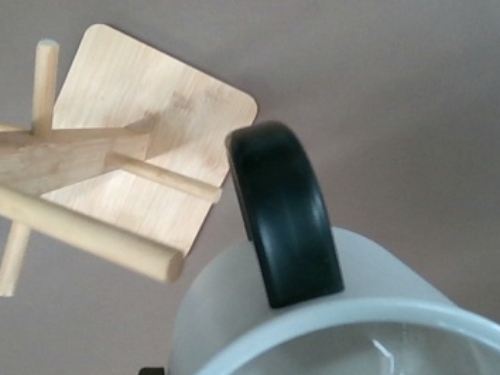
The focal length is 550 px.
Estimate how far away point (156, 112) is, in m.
0.47
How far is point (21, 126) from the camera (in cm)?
49.3
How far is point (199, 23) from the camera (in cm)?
46.3
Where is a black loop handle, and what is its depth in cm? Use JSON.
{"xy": [280, 198], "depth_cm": 11.1}
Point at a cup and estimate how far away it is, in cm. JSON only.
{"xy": [287, 297], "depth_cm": 11.3}
